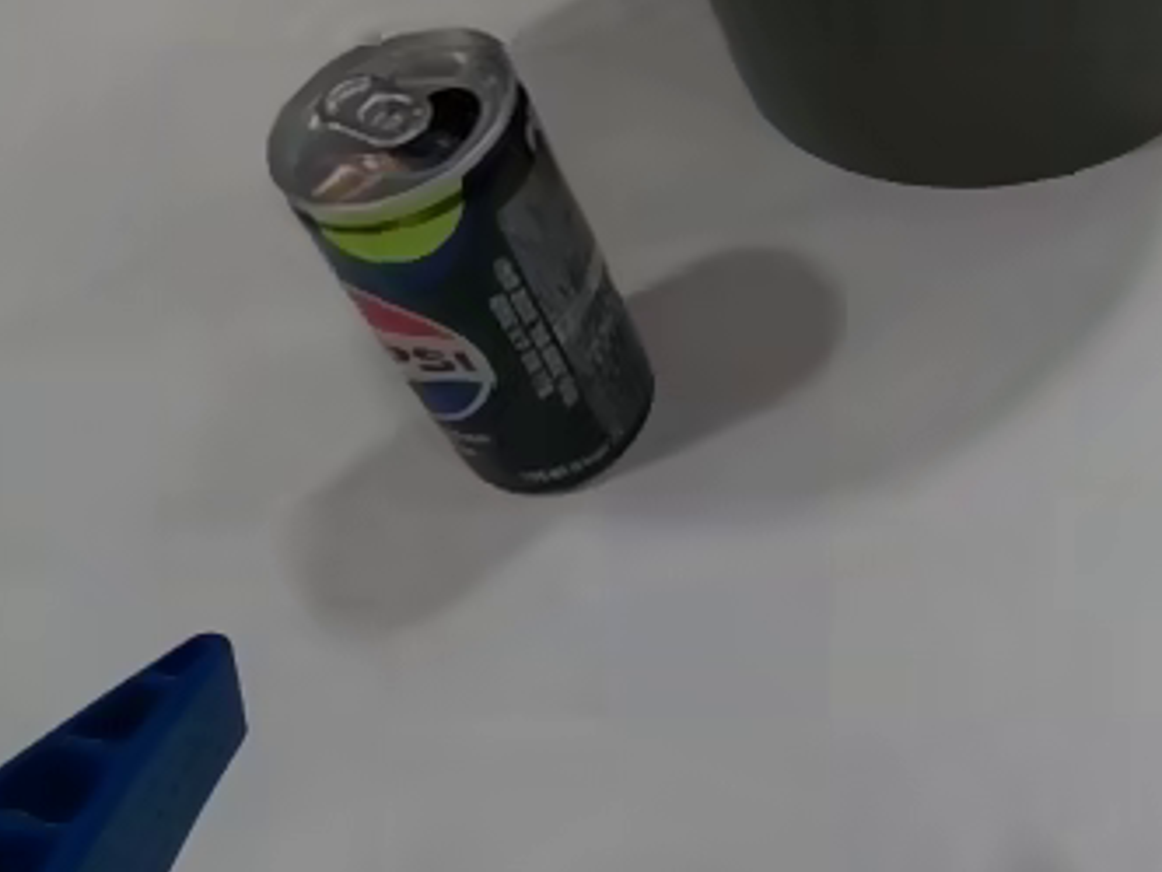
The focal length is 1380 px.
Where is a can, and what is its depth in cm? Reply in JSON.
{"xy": [439, 194], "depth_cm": 26.1}
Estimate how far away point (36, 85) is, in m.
0.493
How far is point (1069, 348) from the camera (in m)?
0.332
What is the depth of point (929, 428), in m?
0.326
